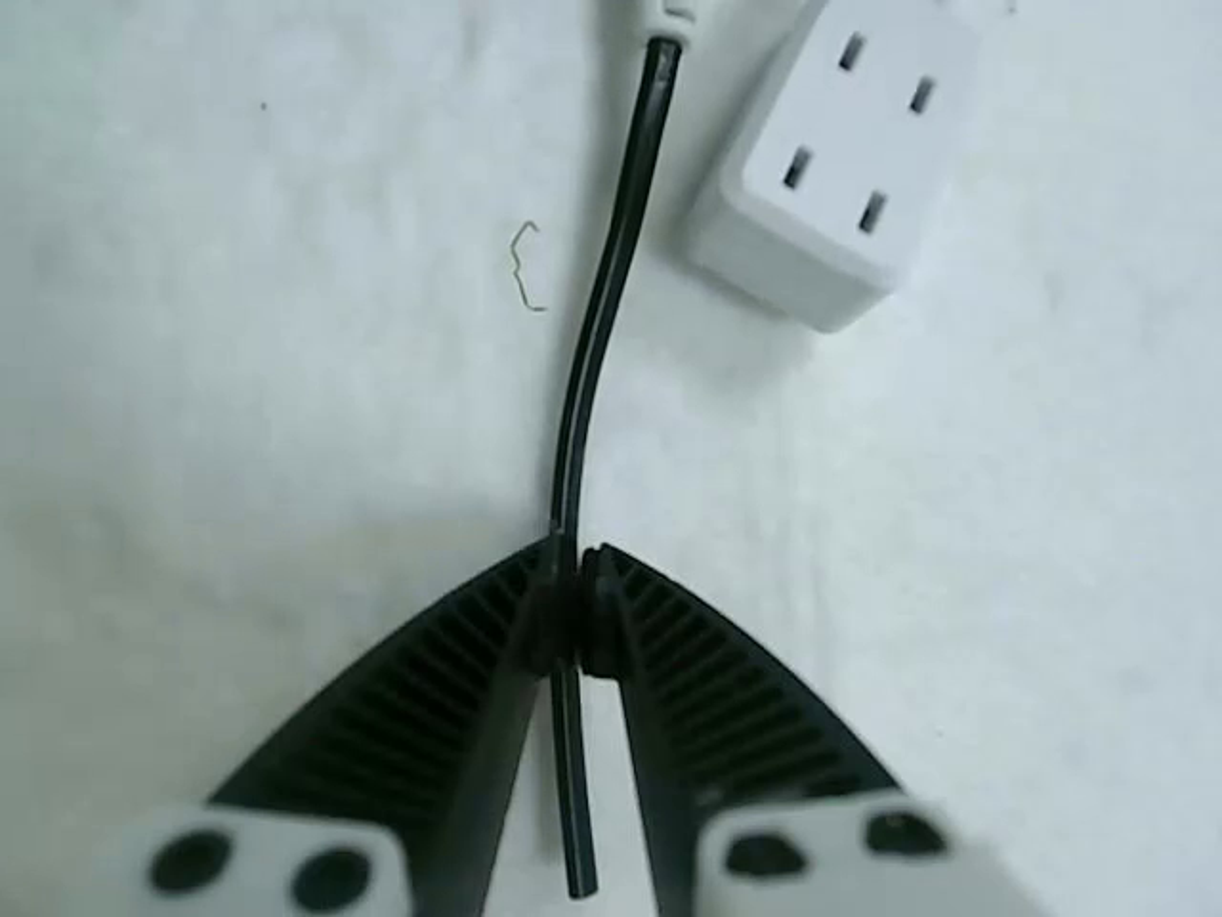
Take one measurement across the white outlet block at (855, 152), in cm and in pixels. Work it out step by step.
Physical span ≈ 2.8 cm
Edge pixels: (755, 97), (936, 197)
Apparent span = sqrt((936 - 755)^2 + (197 - 97)^2) = 207 px
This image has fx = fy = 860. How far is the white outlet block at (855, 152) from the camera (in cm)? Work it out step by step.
Depth = focal length * physical span / apparent span = 860 * 2.8 / 207 = 11.6 cm
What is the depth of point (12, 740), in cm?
12.1
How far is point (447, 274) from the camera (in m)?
0.133
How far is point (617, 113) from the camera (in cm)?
13.8
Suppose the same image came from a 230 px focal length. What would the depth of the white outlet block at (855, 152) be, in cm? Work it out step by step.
Depth = focal length * physical span / apparent span = 230 * 2.8 / 207 = 3.1 cm
